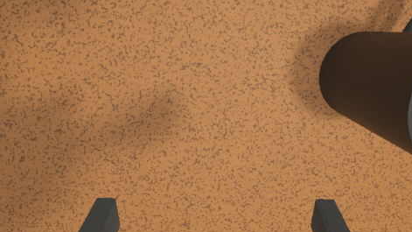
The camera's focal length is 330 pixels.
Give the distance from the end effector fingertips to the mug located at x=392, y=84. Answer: I'd put it at 13 centimetres.
